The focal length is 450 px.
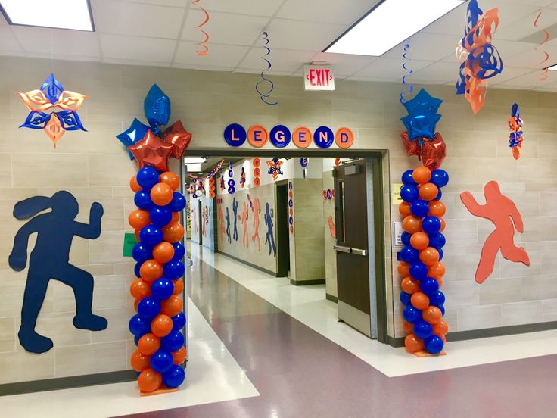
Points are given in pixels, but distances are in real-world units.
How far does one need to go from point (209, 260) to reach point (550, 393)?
11788mm

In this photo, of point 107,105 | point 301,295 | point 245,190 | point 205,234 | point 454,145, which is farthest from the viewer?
point 205,234

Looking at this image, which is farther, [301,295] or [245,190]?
[245,190]

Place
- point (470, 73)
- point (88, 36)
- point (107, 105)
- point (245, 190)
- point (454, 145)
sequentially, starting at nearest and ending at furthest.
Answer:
point (470, 73) → point (88, 36) → point (107, 105) → point (454, 145) → point (245, 190)

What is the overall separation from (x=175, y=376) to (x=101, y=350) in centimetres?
79

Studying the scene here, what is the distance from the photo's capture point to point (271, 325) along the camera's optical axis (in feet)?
19.7

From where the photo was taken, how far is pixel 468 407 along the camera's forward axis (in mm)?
3439

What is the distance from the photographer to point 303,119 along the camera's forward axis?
15.6ft

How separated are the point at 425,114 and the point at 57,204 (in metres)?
3.72

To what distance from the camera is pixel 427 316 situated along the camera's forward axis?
15.1ft

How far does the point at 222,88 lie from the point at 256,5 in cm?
149

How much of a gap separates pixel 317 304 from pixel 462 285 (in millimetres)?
2687

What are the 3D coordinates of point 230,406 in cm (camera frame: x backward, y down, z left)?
(-356, 157, 38)

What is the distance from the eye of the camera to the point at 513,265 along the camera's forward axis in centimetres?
543

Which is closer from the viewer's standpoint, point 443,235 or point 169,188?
point 169,188

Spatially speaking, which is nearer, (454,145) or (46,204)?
(46,204)

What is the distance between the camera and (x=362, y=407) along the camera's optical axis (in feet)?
11.5

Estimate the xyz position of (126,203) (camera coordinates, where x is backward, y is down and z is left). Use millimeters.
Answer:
(-4219, -54, 1433)

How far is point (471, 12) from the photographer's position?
2436 millimetres

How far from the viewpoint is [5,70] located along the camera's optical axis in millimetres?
3930

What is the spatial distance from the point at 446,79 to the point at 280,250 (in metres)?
6.08

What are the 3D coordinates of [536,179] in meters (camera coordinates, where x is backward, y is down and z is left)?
(-5.56, -0.36, -3.22)

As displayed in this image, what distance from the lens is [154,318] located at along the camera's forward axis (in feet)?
12.5
